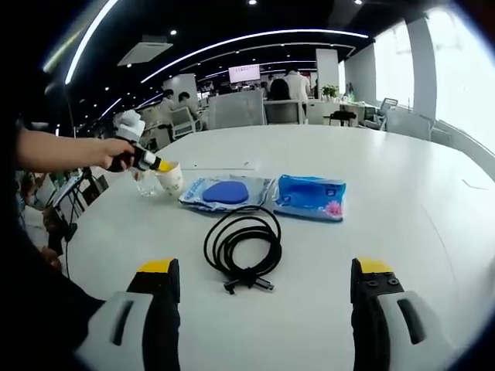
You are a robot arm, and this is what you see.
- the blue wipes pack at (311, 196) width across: 8.2 cm.
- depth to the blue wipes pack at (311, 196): 30.9 cm.
